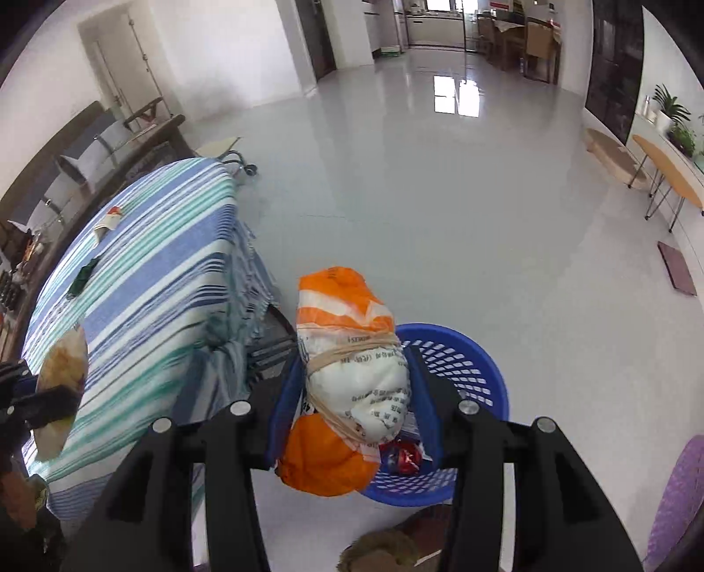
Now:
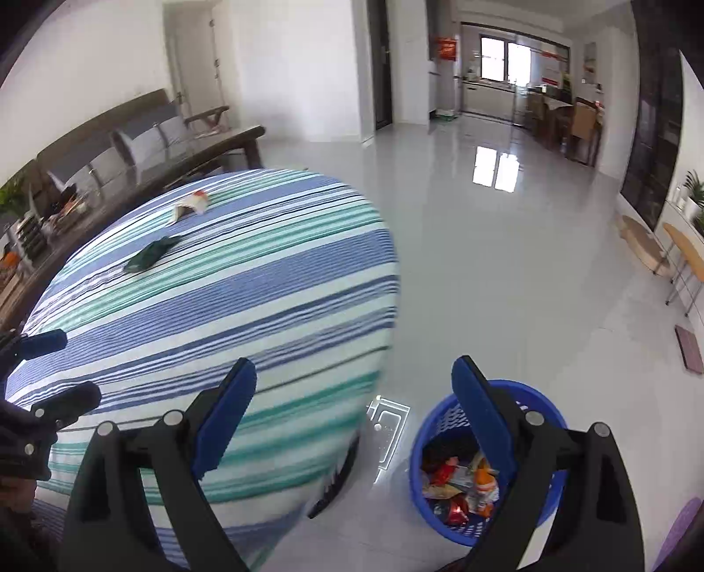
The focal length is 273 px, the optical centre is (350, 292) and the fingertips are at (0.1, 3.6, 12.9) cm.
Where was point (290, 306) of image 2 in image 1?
[143, 302]
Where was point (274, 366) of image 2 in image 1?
[129, 354]
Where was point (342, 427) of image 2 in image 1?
[154, 397]
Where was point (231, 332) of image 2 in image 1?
[115, 331]
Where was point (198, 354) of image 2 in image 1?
[100, 352]
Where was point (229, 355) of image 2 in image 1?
[113, 348]
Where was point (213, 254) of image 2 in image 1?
[114, 267]
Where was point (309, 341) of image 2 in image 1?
[147, 329]
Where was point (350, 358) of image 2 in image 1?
[165, 339]
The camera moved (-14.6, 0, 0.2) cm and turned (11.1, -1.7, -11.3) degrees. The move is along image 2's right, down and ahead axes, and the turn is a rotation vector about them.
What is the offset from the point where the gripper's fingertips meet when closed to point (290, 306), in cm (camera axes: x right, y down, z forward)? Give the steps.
In image 1: (143, 302)
Lens distortion: too large to triangulate
Depth ≈ 20.4 cm
Right of the camera = (x - centre x) * depth / focal length = (290 - 350) * 20.4 / 273 = -4.5 cm
Down from the camera = (y - centre y) * depth / focal length = (306 - 292) * 20.4 / 273 = 1.0 cm
Offset = (right, down, depth) - fingertips = (-4.5, 1.0, 20.4) - (0.1, 3.6, 12.9) = (-4.6, -2.6, 7.5) cm
Is that point where the fingertips would close? no
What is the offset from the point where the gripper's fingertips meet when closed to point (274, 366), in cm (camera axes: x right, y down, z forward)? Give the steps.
In image 1: (129, 354)
Lens distortion: too large to triangulate
Depth ≈ 16.6 cm
Right of the camera ≈ -4.9 cm
Down from the camera ≈ 4.8 cm
Offset = (right, down, depth) - fingertips = (-4.9, 4.8, 16.6) - (0.1, 3.6, 12.9) = (-5.0, 1.2, 3.7) cm
Is that point where the fingertips would close? no
